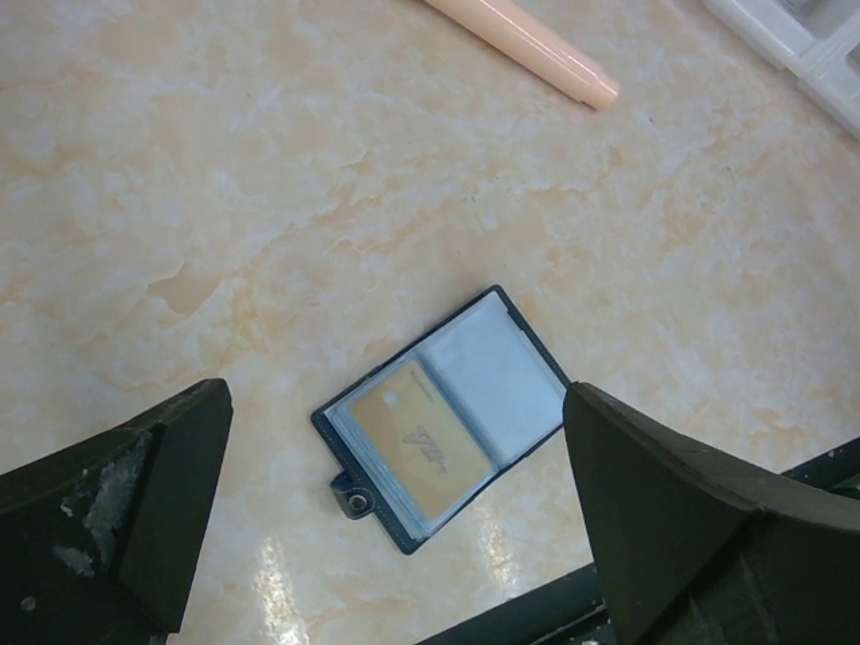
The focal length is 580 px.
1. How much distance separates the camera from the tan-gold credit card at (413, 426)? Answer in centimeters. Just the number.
35.9
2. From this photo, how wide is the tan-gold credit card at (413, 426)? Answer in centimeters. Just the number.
5.3
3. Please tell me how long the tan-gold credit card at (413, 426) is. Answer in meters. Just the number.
0.086
